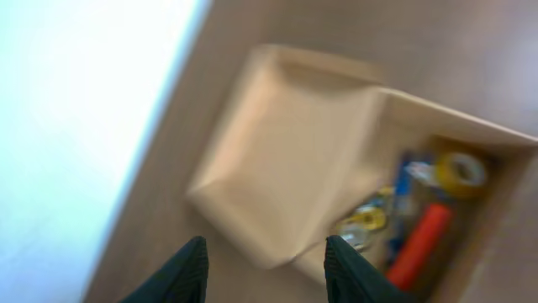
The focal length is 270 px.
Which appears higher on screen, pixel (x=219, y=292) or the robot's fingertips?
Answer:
the robot's fingertips
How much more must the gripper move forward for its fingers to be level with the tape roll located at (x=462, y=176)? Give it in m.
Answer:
0.177
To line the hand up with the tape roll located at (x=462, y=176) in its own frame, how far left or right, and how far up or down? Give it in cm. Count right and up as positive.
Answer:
[20.6, -7.8]
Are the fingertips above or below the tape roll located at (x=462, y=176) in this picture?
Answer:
below
